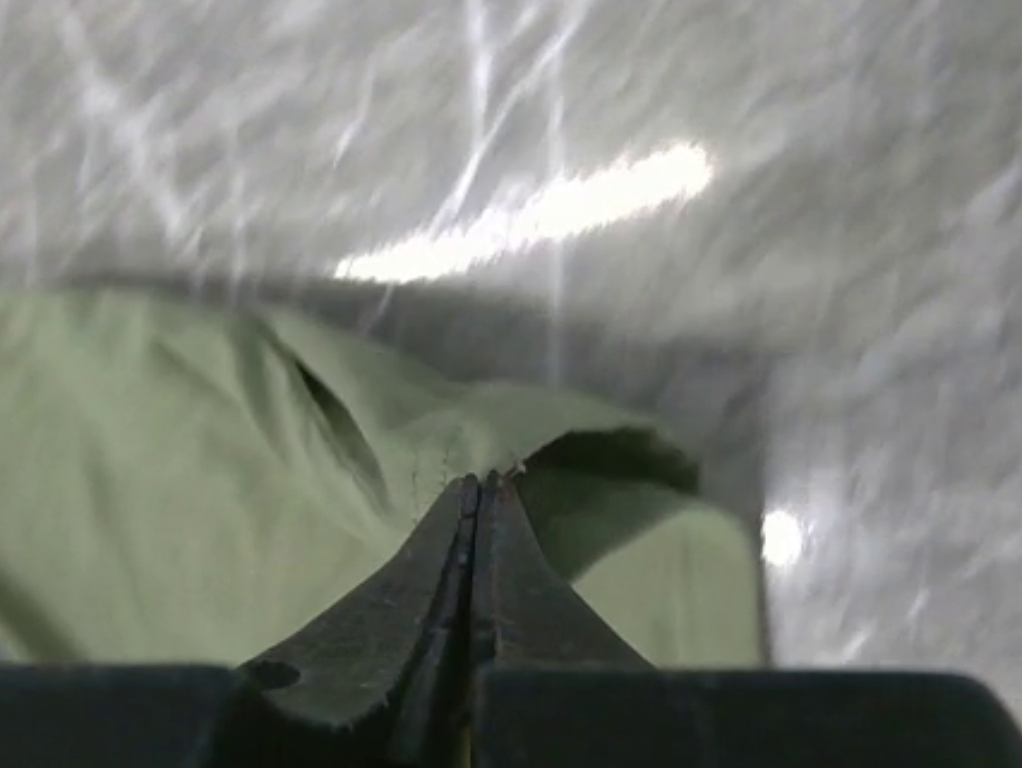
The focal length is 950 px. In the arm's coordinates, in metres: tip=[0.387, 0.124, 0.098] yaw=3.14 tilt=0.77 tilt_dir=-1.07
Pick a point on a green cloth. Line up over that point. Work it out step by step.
Green cloth: at (130, 476)
Going straight down, the gripper lands at: (625, 407)
Gap right in the picture ≈ -0.172 m
Gap up in the picture ≈ -0.043 m
Picture right, in the arm's axes = (cos(yaw), sin(yaw)) = (cos(3.14), sin(3.14)) = (-1.000, 0.002)
Picture up, in the arm's axes = (-sin(yaw), cos(yaw)) = (-0.002, -1.000)
Move = gap right × picture right + gap up × picture up = -0.172 × (-1.000, 0.002) + (-0.043) × (-0.002, -1.000) = (0.172, 0.043) m
Goal = tip + move = (0.387, 0.124) + (0.172, 0.043) = (0.559, 0.167) m
Length of the move = √(0.172² + 0.043²) = 0.177 m
Lined up before moving (within 0.02 m)? 0.177 ≥ 0.02, so no
